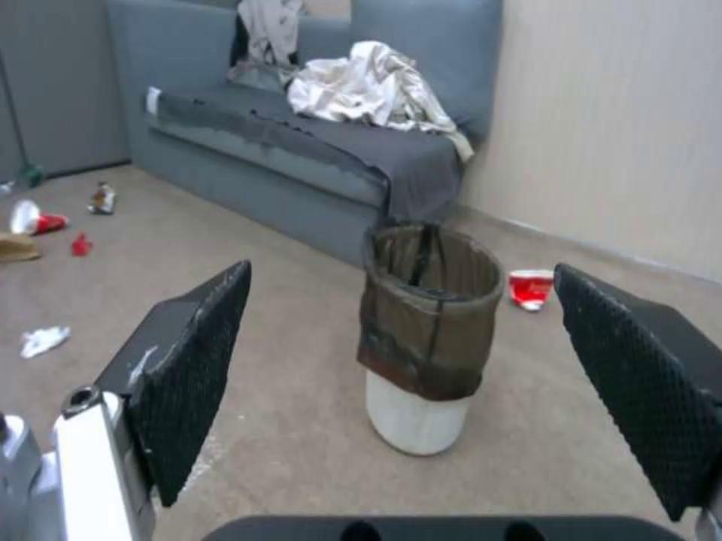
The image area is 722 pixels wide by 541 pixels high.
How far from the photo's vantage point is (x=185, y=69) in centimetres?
170.8

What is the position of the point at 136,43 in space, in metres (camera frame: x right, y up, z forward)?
(-0.937, 0.736, 1.534)

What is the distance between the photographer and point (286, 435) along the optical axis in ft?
2.13

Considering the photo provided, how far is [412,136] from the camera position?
1.28 metres

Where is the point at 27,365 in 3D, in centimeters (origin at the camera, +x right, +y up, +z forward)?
(-65.1, -12.9, 72.0)

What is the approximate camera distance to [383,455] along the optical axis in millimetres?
635

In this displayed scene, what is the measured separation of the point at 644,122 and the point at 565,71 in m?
0.30

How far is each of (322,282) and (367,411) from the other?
1.408 ft

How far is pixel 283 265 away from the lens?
113.4cm

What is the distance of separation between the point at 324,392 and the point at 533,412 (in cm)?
42.1

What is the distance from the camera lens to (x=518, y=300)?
1.05 m

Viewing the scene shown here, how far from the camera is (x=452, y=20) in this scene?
1386mm

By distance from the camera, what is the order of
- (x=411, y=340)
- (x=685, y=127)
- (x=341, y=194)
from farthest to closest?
(x=685, y=127)
(x=341, y=194)
(x=411, y=340)

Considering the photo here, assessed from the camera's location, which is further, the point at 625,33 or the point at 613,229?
the point at 613,229

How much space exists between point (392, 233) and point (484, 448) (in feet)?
1.10

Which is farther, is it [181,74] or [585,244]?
[181,74]

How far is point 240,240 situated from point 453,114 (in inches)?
35.05

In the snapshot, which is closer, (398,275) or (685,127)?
(398,275)

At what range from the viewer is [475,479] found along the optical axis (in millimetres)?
612

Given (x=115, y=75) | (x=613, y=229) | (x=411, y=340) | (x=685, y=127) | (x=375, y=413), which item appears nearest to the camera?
(x=411, y=340)

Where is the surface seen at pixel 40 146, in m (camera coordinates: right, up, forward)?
(-1.291, 0.397, 1.484)

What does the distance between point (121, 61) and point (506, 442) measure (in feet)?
6.02

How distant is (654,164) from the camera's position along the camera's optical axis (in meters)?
1.30
